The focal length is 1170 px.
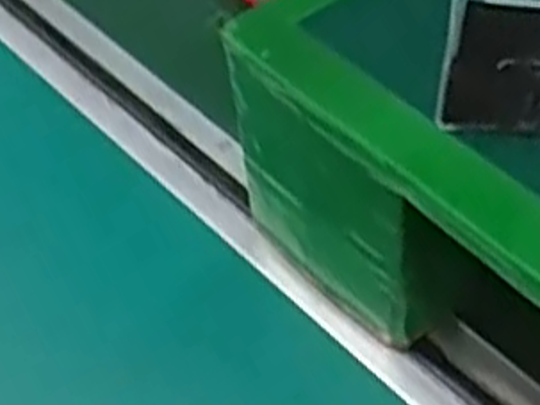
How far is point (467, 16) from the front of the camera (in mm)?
400

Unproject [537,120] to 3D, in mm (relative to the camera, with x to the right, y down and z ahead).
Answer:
(84, -26, 363)

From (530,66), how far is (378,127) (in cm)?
5.5

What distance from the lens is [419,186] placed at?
359 mm

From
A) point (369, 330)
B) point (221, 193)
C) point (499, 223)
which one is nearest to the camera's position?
point (499, 223)

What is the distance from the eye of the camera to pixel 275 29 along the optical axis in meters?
0.404

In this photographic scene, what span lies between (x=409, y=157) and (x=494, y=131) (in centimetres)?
2.8

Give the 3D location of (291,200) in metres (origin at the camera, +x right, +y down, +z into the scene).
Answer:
(0.008, -0.001, 0.435)

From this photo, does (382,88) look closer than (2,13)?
Yes

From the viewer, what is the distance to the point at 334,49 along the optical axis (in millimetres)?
393

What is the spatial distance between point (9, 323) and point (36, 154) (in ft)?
0.394

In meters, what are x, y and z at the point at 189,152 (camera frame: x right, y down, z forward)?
(-0.036, -0.022, 0.527)

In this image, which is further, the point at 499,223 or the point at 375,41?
the point at 375,41

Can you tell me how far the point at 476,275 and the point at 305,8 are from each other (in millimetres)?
125

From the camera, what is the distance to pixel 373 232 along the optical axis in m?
0.400

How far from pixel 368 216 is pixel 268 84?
0.185 ft

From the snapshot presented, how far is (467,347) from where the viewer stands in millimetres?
449

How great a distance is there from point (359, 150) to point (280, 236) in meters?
0.100

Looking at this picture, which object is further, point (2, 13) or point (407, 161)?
point (2, 13)

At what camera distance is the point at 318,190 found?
0.412 metres

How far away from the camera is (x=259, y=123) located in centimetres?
42.7

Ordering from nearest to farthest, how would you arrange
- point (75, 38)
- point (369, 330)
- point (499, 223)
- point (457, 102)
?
point (499, 223) < point (457, 102) < point (369, 330) < point (75, 38)

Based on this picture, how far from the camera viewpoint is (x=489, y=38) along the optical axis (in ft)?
1.288
